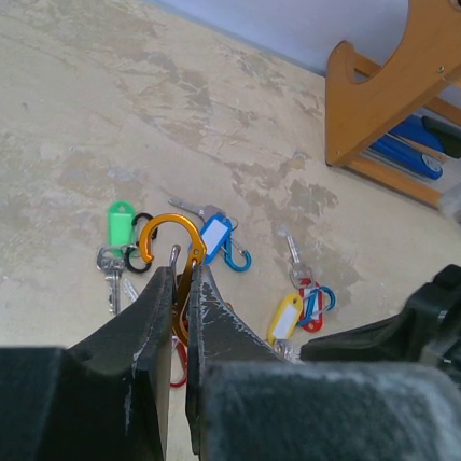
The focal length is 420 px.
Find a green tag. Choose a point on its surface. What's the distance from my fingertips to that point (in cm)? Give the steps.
Where the fingertips would meet: at (184, 276), depth ≈ 14.8 cm
Green tag: at (122, 212), depth ≈ 34.0 cm
Ahead = object depth - fingertip depth = 34.0 - 14.8 = 19.2 cm
Right of the fingertips ≈ -6.1 cm
Down from the fingertips ≈ -1.9 cm
Total distance = sqrt(ahead^2 + right^2 + down^2) = sqrt(19.2^2 + (-6.1)^2 + (-1.9)^2) = 20.2 cm
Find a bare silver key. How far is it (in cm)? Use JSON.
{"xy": [299, 273], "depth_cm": 38.7}
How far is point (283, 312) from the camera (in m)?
0.360
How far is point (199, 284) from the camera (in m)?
0.119
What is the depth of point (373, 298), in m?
0.413
